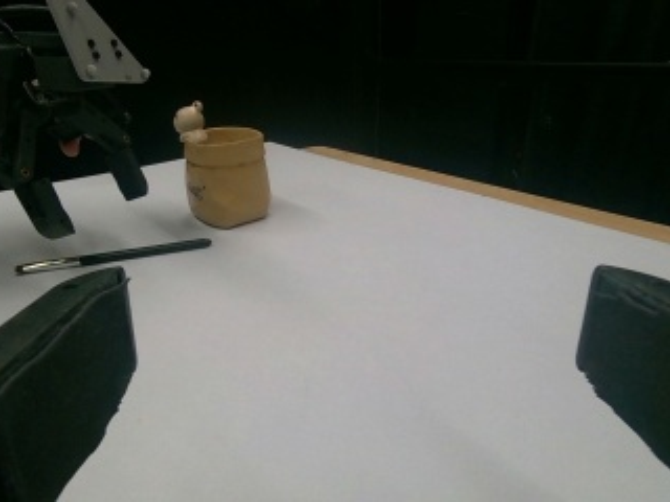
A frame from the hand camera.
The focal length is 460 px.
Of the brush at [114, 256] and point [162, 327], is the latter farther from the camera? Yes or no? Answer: no
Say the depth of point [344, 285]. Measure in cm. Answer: about 30.8 cm
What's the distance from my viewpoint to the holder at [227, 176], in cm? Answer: about 38.7 cm
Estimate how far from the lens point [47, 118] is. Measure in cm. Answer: about 29.7 cm
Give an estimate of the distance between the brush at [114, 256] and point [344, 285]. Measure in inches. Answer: about 7.3 in
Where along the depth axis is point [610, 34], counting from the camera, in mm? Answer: about 1669 mm
